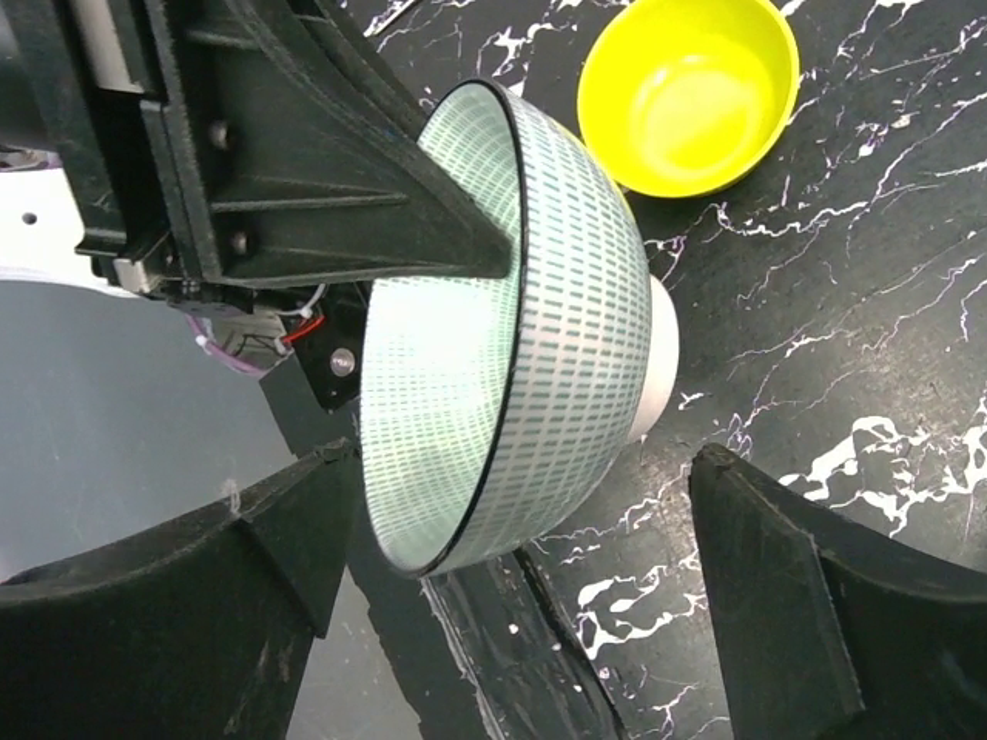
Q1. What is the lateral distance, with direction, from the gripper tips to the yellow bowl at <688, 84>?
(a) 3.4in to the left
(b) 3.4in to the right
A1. (b) 3.4in to the right

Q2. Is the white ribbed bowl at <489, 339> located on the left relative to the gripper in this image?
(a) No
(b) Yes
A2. (b) Yes

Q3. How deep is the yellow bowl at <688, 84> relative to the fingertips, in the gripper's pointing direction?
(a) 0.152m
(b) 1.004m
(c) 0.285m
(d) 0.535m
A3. (c) 0.285m

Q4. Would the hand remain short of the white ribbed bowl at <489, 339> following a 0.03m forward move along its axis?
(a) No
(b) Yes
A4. (b) Yes

